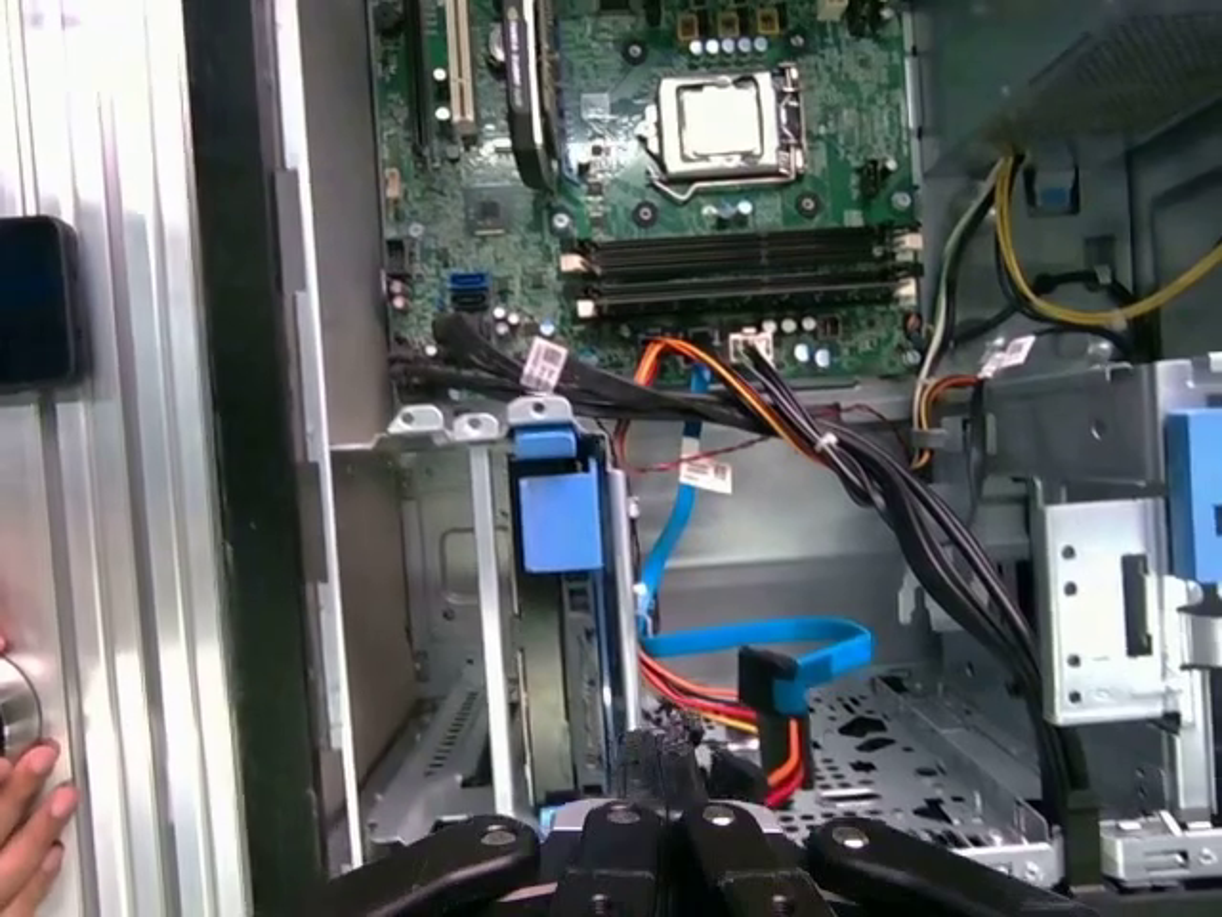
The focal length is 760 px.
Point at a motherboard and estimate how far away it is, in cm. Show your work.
Position in the image: (613, 172)
Edge pixels: (384, 191), (915, 191)
Apparent size = 915 - 384 = 531 px
True size ≈ 24.2 cm
Distance from the camera = focal length × true size / apparent size = 760 × 24.2 / 531 = 34.6 cm
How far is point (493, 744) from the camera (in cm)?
21.2
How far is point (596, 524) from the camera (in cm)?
21.0
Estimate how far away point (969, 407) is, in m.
0.307
